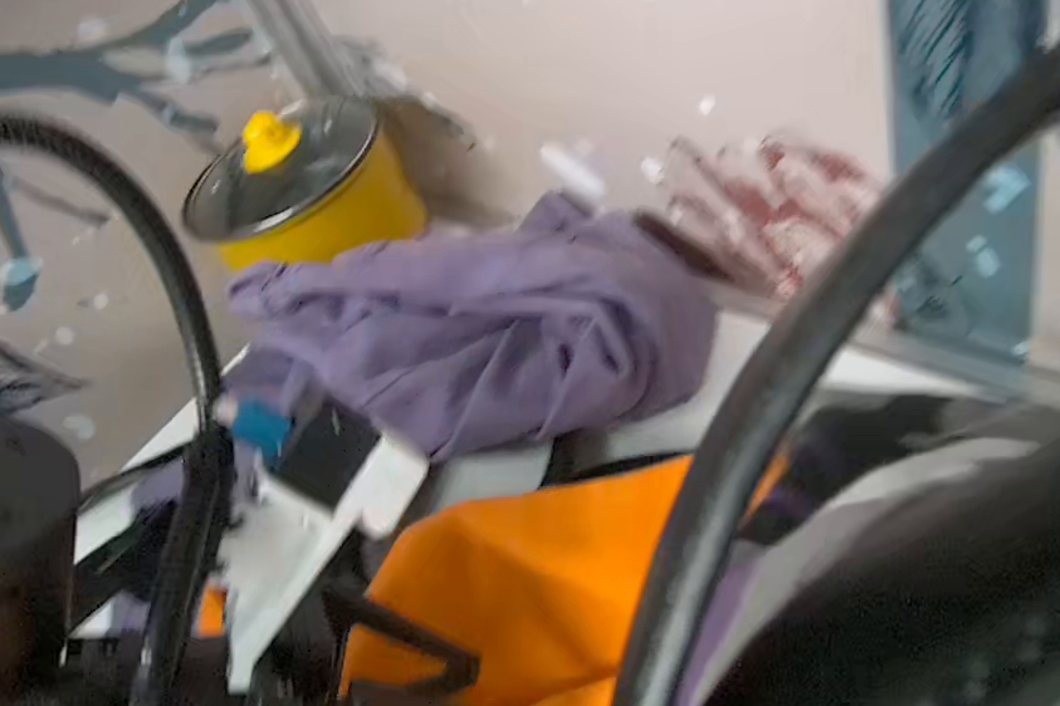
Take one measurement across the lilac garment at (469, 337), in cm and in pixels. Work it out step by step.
Real span: about 12.7 cm
Endpoints: (445, 236), (495, 446)
Span in the image = sqrt((495 - 445)^2 + (446 - 236)^2) = 216 px
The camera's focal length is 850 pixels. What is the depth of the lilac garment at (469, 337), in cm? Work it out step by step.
Depth = focal length * real span / span in the image = 850 * 12.7 / 216 = 50.0 cm
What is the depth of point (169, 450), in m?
0.698
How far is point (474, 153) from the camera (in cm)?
76.4
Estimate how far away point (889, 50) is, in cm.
45.2
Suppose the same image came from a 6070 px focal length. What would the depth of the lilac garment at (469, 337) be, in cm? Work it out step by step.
Depth = focal length * real span / span in the image = 6070 * 12.7 / 216 = 356.9 cm
